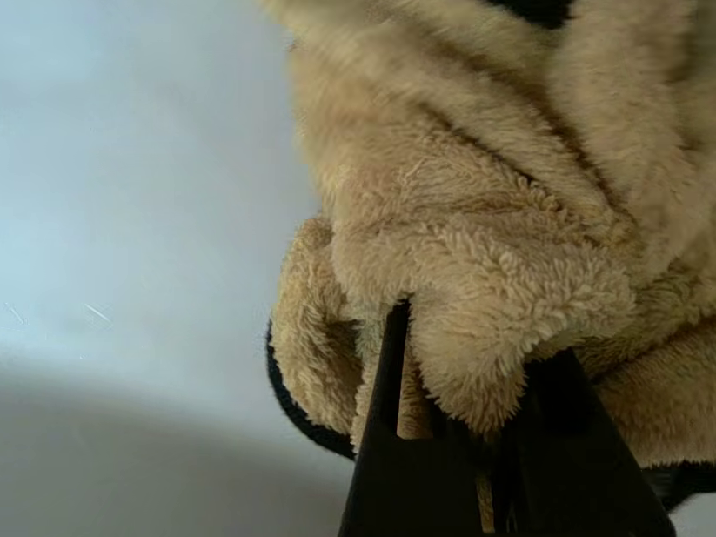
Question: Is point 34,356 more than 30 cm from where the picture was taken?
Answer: Nope.

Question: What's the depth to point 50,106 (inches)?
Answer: Roughly 5.9 in.

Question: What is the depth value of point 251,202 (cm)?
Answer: Roughly 15.3 cm.

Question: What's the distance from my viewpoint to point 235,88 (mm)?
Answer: Roughly 142 mm.

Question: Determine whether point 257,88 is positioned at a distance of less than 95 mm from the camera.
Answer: Nope.

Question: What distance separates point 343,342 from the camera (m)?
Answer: Roughly 0.121 m.

